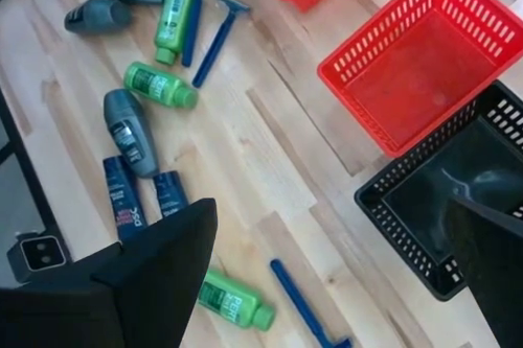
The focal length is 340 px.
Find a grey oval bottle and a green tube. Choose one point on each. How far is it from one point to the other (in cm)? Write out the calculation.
Grey oval bottle: pixel (127, 122), depth ≈ 39.8 cm
Green tube: pixel (168, 40), depth ≈ 41.3 cm
Difference across the image ≈ 11.1 cm
Depth difference = 41.3 - 39.8 = 1.5 cm
Total distance = √(difference across the image² + depth difference²) = √(11.1² + 1.5²) = 11.2 cm
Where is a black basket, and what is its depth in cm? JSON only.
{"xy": [494, 159], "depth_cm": 31.5}
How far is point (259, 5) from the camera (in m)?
0.410
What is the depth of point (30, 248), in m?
0.411
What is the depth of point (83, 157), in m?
0.460
